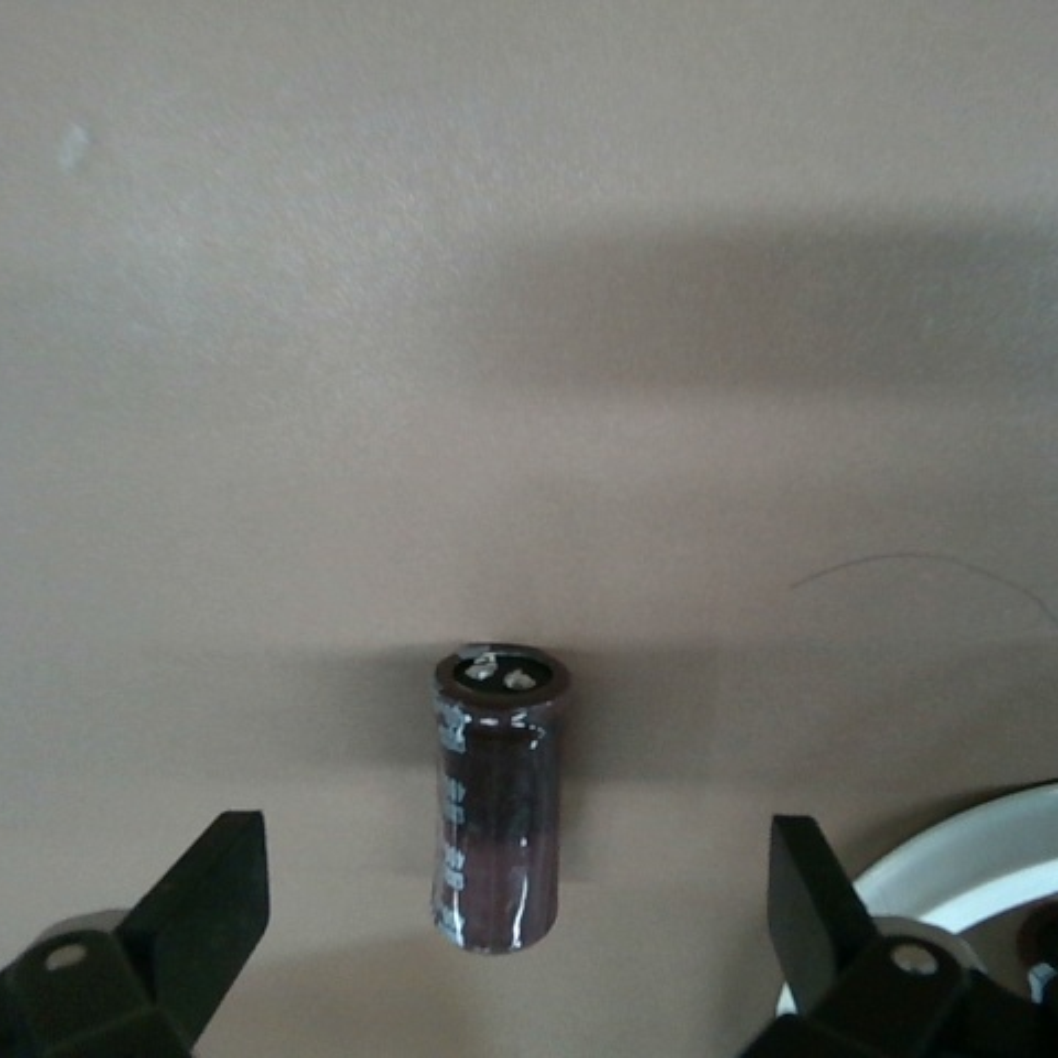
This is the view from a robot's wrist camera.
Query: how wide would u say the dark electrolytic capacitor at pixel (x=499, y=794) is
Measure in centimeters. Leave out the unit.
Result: 2.5
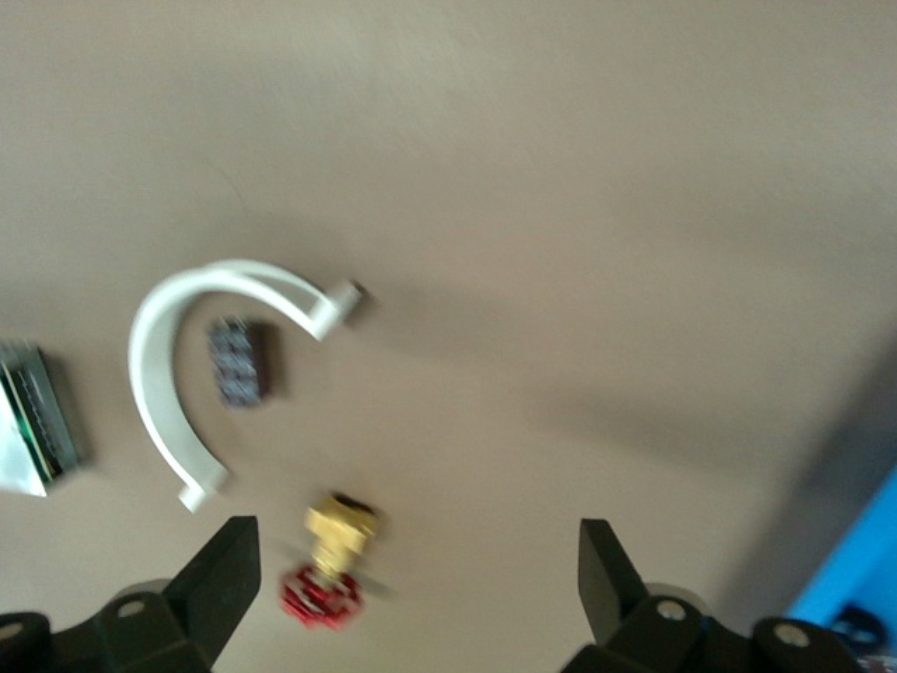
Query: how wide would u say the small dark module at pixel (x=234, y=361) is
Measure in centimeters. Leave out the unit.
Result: 2.9
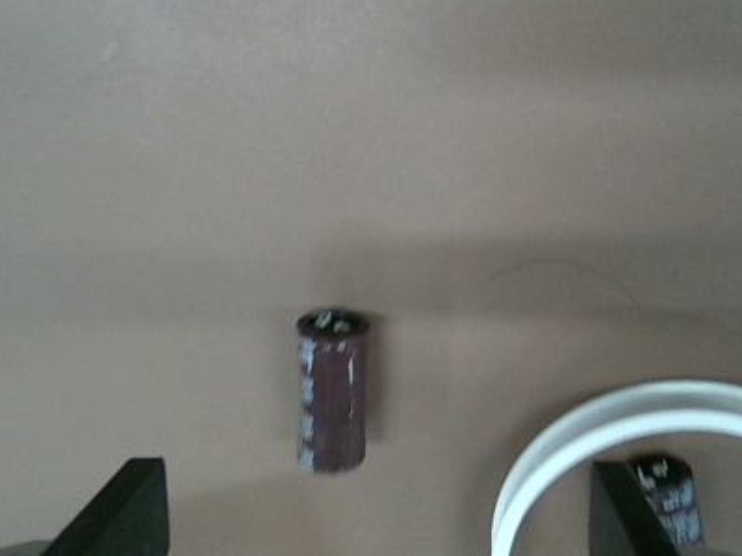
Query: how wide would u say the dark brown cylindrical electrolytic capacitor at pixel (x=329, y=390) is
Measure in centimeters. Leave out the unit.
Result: 2.6
